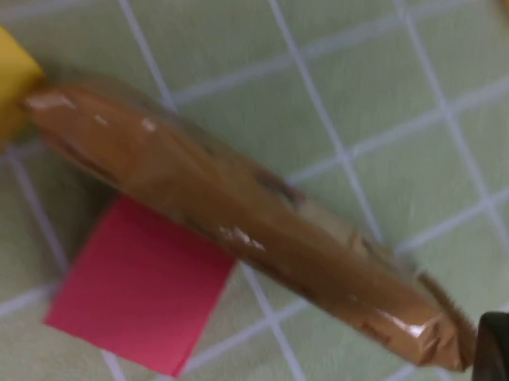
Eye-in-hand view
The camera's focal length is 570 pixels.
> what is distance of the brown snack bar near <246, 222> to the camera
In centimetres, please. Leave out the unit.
13.6
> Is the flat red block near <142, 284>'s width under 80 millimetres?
yes
